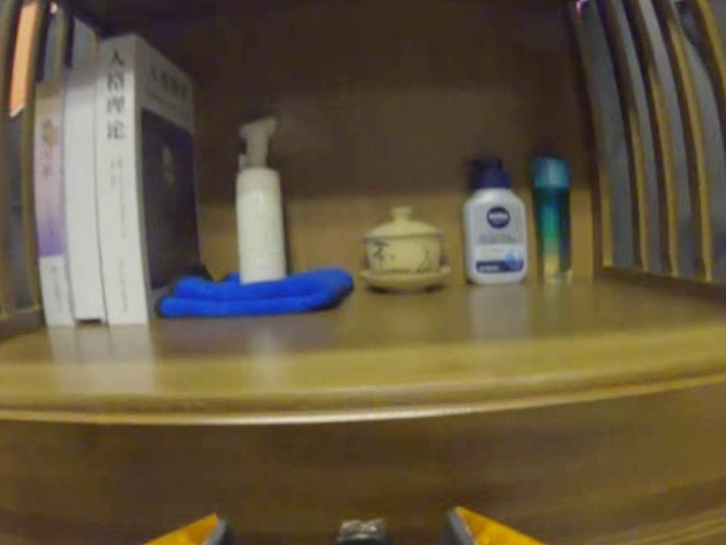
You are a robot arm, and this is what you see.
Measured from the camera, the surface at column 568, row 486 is 0.19 m away.
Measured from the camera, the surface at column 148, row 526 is 0.19 m away.
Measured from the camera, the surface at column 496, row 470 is 0.19 m away.
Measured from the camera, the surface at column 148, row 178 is 0.41 m away.
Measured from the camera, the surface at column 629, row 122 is 0.44 m away.
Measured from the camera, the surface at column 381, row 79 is 0.54 m away.
